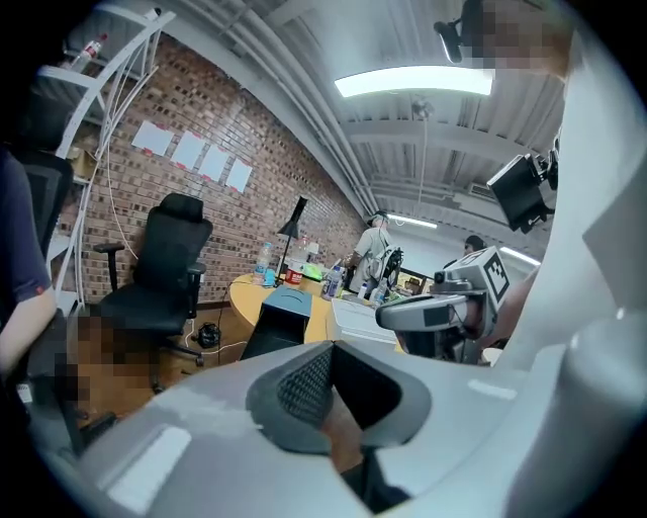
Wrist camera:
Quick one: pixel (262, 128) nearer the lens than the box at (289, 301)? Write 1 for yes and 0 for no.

0

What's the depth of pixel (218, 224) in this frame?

It's 132 cm away.

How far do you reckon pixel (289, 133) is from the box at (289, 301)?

About 210 cm.

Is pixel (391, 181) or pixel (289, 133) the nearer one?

It's pixel (289, 133).

